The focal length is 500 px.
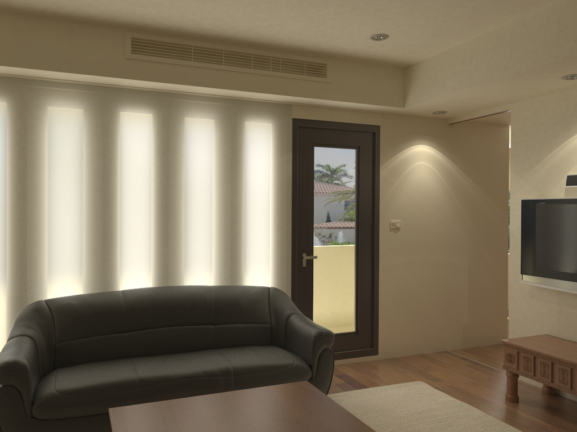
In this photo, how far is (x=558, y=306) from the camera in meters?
4.28

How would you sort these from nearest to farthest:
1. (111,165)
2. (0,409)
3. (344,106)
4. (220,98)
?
(0,409) → (111,165) → (220,98) → (344,106)

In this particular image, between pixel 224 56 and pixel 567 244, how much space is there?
3312 millimetres

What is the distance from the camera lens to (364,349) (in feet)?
17.0

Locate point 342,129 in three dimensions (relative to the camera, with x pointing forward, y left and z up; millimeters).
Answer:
(5058, -550, 881)

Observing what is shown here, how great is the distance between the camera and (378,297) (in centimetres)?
525

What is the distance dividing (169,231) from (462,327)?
350 cm

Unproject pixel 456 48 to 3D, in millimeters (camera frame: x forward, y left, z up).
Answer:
(4320, -1449, 1449)

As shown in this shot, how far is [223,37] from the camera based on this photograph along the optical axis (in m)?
4.15

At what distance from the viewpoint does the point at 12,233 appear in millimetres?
3904

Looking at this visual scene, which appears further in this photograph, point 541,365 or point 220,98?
point 220,98

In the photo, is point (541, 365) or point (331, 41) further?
point (331, 41)

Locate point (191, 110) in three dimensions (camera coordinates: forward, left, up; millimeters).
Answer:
(4441, 864, 939)

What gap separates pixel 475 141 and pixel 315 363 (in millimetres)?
3397

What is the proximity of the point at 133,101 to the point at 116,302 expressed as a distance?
1687mm

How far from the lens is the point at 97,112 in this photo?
4.13m

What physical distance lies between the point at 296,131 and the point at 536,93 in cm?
215

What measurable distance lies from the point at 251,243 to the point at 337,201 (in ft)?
3.43

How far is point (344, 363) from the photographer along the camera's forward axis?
5103mm

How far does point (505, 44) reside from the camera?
3827 millimetres

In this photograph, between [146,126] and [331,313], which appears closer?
[146,126]

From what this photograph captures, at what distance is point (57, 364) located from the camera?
3.64 m

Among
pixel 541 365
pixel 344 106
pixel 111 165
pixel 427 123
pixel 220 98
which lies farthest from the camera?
pixel 427 123
